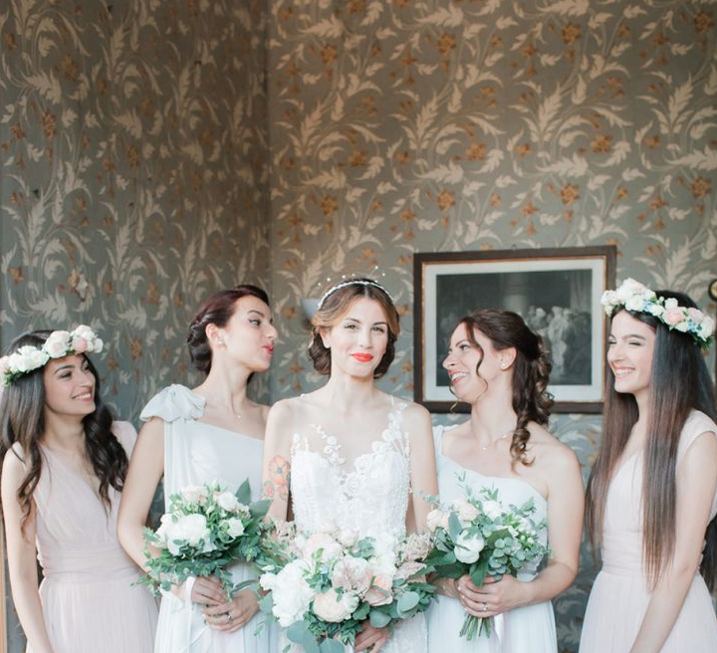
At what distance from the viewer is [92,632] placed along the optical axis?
262cm

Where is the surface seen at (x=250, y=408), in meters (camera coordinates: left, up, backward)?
(0.36, -0.27, -2.94)

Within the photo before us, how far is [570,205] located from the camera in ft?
14.9

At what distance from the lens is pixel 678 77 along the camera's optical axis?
437cm

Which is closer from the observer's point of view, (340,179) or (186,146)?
(186,146)

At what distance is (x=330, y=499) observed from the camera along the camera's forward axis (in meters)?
2.42

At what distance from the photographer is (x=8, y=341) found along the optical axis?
2.81 m

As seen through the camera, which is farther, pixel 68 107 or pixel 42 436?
pixel 68 107

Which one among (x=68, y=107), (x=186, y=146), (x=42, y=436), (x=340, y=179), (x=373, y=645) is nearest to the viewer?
(x=373, y=645)

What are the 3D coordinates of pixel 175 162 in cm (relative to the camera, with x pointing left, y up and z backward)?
(81, 73, -397)

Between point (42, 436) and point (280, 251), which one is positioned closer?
point (42, 436)

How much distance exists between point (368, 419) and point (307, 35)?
10.2 feet

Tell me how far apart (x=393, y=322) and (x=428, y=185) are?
92.0 inches

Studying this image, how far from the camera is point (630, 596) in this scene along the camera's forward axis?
2.61 metres

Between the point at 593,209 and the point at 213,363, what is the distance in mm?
2394

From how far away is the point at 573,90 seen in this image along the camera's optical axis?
178 inches

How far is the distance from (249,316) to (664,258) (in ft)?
7.90

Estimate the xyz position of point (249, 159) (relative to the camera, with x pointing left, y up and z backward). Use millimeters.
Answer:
(586, 896, -4797)

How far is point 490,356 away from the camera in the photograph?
9.22 ft

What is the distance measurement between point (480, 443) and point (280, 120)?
2.81 m

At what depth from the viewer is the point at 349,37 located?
16.1 ft

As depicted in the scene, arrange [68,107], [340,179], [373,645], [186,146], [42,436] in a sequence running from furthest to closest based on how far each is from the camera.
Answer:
[340,179]
[186,146]
[68,107]
[42,436]
[373,645]

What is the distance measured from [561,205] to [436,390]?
115cm
